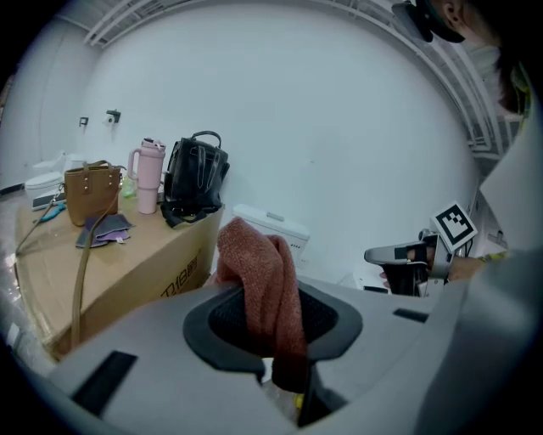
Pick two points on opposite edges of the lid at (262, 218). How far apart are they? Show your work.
Real span ≈ 34.1 cm
Endpoints: (234, 208), (309, 234)
Apparent span = √((309 − 234)² + (234 − 208)²) = 79 px
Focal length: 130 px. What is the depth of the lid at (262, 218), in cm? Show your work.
Depth = focal length × real span ÷ apparent span = 130 × 34.1 ÷ 79 = 56.1 cm
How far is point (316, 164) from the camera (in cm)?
65.5
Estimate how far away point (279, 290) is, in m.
0.08
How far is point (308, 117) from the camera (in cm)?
58.4
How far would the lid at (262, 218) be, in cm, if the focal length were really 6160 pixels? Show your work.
Depth = focal length × real span ÷ apparent span = 6160 × 34.1 ÷ 79 = 2658.9 cm
